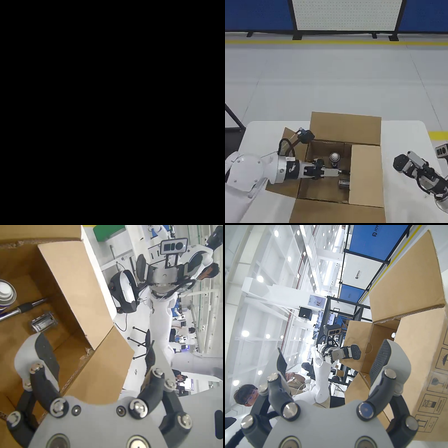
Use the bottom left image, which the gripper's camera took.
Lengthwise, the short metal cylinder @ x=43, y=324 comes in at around 2.4 in.
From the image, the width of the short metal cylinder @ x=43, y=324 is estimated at 1.4 in.
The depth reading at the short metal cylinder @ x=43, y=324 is 10.9 in.
